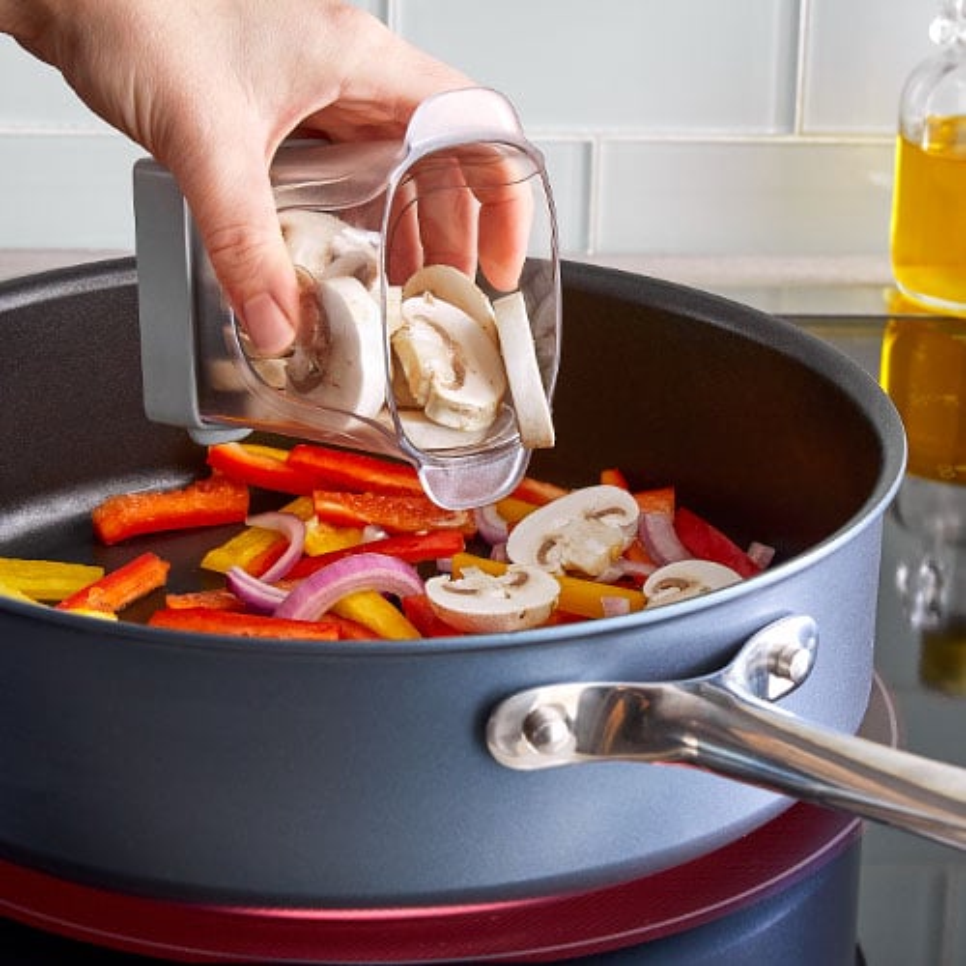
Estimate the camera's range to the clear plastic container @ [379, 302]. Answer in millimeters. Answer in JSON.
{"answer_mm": 813}
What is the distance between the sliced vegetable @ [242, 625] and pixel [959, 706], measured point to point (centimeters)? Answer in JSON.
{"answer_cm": 21.5}
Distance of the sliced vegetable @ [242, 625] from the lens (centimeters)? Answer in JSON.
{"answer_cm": 90.9}
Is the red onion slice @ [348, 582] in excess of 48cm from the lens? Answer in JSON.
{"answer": true}
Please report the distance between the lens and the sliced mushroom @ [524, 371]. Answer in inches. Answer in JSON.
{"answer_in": 32.9}
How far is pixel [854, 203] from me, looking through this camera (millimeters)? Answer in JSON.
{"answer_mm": 1220}
